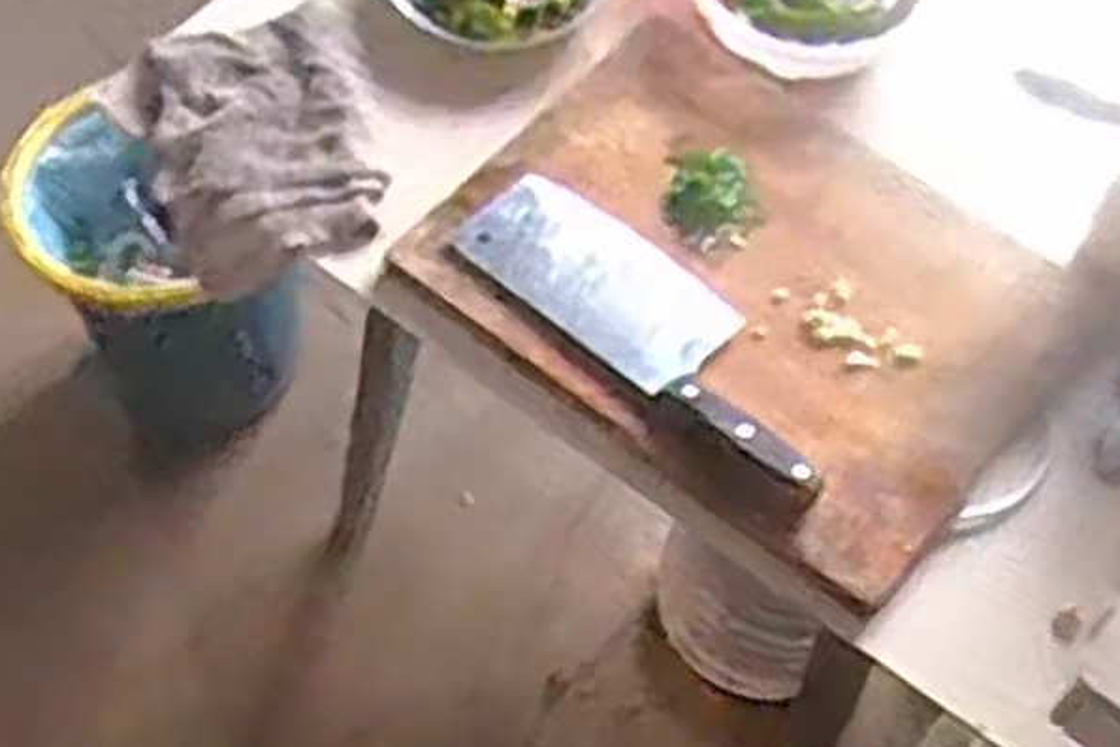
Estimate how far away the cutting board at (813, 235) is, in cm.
99.8
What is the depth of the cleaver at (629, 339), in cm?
95.7
